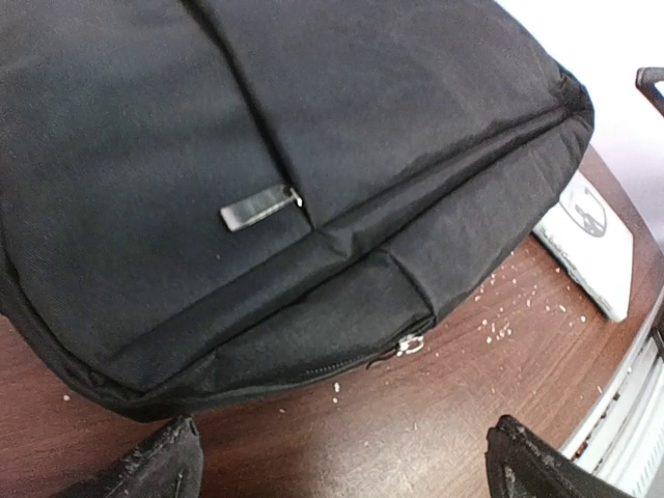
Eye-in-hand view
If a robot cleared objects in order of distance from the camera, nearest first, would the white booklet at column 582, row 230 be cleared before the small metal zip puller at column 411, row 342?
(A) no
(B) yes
A
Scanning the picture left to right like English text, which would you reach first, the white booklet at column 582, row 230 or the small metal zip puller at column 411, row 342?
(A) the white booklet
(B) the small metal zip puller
B
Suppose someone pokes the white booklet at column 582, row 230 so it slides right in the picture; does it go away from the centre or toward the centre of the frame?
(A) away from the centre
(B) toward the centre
A
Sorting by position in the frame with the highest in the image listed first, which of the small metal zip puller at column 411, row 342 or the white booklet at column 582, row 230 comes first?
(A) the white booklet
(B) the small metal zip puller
A
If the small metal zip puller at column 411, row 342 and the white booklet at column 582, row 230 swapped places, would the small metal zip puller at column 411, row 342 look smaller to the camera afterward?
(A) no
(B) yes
B
